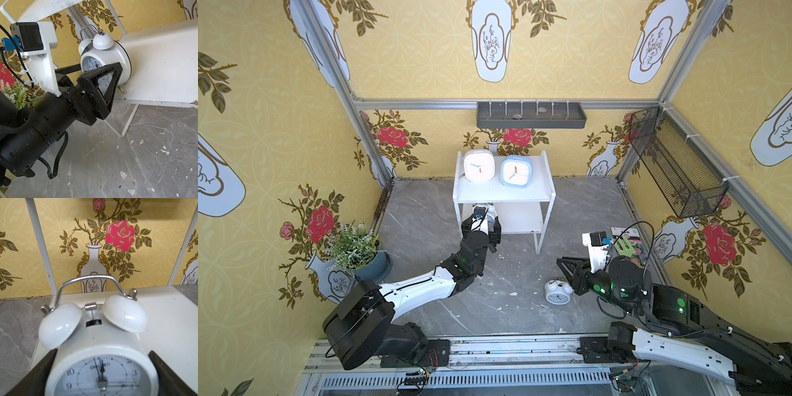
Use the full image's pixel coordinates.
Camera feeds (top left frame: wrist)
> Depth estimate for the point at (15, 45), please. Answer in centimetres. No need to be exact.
23 centimeters
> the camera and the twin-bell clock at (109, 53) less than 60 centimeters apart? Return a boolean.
true
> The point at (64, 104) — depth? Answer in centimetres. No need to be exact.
27 centimeters
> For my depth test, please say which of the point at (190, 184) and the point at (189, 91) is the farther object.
the point at (190, 184)
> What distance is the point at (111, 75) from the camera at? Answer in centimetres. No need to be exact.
29 centimeters
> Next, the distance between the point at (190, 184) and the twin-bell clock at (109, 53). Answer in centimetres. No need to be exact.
27 centimeters
